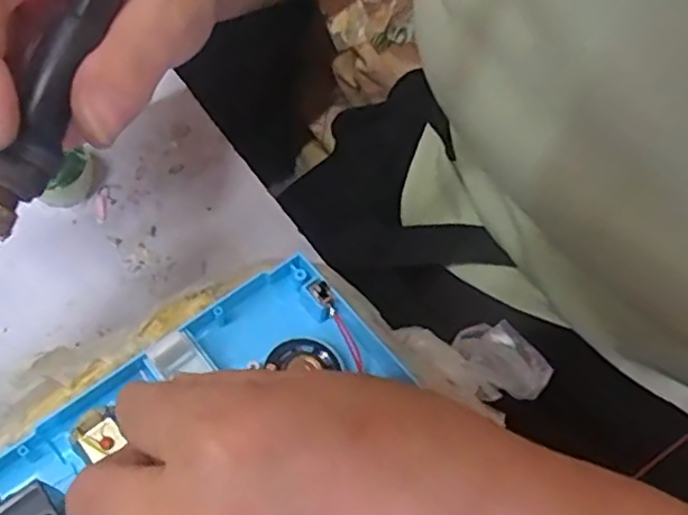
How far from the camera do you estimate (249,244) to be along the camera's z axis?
1.011 feet

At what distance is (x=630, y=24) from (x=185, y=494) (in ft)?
0.591

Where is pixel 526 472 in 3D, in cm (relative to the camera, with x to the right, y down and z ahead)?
(4.1, 5.1, 15.7)

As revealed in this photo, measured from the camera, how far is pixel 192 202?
314 mm

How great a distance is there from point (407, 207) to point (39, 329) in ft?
0.707

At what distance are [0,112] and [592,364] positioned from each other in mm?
286

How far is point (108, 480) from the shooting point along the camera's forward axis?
0.160m

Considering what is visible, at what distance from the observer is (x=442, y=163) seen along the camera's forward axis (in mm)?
378

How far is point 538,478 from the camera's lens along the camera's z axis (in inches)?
6.17

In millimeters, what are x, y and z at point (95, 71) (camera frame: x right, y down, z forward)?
(-71, -53, 176)

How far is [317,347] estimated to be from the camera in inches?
9.55

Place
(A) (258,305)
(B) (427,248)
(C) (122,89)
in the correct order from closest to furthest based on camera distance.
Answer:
(C) (122,89)
(A) (258,305)
(B) (427,248)

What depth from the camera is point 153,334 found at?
23.1 cm

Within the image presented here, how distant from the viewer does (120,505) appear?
15.4 centimetres

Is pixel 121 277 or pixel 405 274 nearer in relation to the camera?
pixel 121 277

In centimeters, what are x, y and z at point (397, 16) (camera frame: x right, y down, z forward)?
(5.8, -29.9, 85.2)

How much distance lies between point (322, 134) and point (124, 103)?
2.896 ft

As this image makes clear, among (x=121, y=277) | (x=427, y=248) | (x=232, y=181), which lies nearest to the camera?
(x=121, y=277)

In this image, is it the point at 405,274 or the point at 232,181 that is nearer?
the point at 232,181

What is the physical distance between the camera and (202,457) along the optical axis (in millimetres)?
145

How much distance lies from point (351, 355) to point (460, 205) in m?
0.147

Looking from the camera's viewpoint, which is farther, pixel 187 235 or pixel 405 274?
pixel 405 274

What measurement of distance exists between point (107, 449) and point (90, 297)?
101 mm
